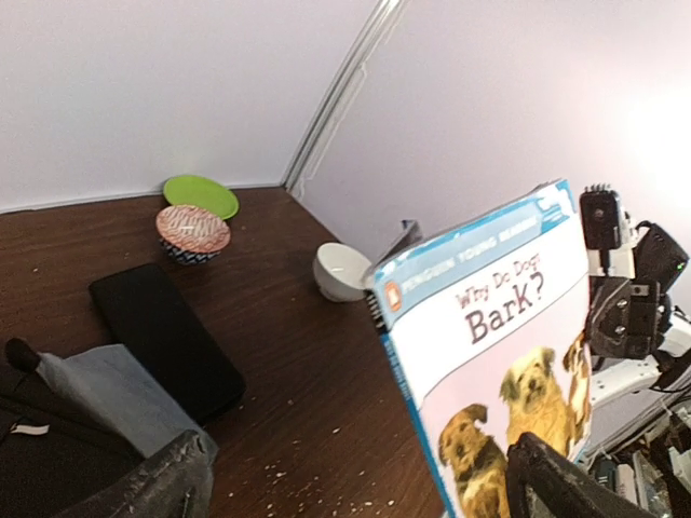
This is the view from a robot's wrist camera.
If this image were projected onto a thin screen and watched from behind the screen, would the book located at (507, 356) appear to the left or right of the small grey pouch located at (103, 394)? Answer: Left
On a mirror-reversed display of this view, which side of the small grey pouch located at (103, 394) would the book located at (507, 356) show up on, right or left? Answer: Left
